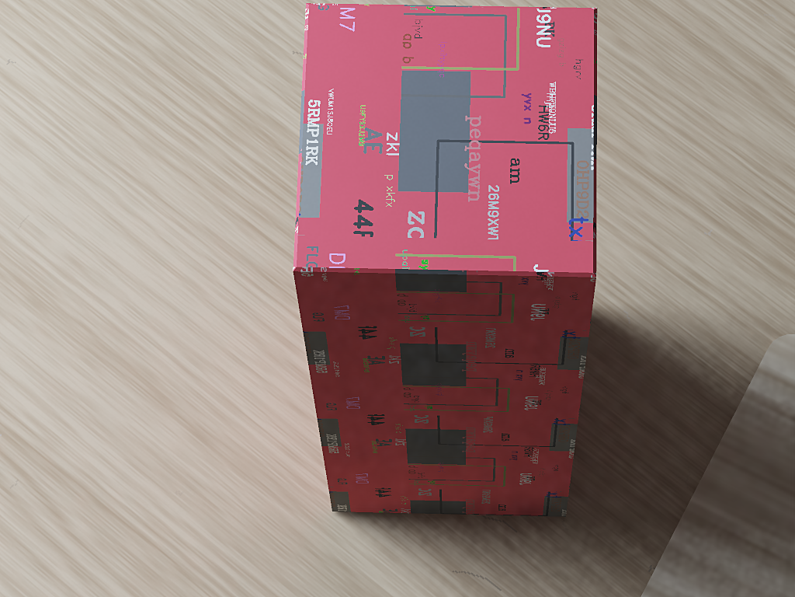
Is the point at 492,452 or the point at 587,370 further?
the point at 587,370

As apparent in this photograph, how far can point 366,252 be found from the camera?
2.001 ft

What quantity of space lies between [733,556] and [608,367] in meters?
0.070

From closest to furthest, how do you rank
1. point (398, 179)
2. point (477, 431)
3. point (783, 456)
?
point (398, 179) → point (477, 431) → point (783, 456)

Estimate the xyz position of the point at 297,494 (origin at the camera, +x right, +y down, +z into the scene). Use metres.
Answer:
(-0.030, 0.059, 0.794)

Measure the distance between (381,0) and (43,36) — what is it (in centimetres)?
11.1

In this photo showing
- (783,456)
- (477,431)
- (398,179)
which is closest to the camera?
(398,179)

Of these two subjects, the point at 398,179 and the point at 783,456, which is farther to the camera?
the point at 783,456

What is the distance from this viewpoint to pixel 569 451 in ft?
2.393

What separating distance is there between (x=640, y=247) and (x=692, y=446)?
67 mm

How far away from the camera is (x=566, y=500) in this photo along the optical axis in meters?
0.774

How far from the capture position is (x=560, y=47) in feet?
2.060

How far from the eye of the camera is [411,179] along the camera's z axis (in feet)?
2.022

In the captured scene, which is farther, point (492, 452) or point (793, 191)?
point (793, 191)

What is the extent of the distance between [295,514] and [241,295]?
0.074 meters

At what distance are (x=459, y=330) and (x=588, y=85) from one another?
69 millimetres

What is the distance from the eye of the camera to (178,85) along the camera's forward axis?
0.845m

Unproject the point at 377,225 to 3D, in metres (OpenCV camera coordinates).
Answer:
(-0.005, -0.017, 0.612)

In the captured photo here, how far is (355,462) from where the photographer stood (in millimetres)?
745

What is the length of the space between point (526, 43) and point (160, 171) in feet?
0.763

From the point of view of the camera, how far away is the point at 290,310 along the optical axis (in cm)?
81.6

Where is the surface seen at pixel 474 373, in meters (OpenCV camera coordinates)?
(0.020, 0.019, 0.672)

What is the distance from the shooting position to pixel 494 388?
682 millimetres
